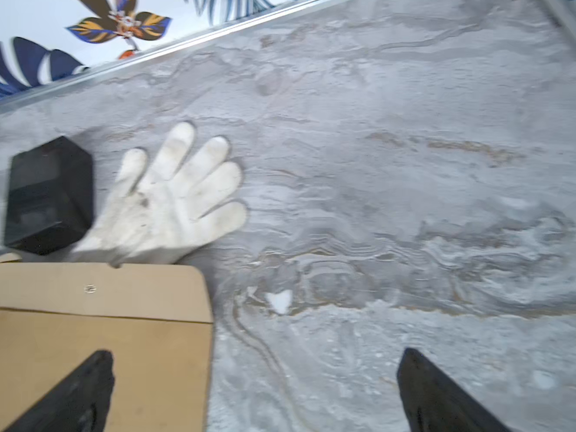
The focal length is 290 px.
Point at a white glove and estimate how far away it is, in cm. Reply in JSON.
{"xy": [156, 222], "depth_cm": 30.0}
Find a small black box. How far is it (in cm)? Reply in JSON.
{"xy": [49, 218], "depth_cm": 28.5}
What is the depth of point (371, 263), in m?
0.24
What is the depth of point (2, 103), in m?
0.45
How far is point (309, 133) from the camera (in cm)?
29.9
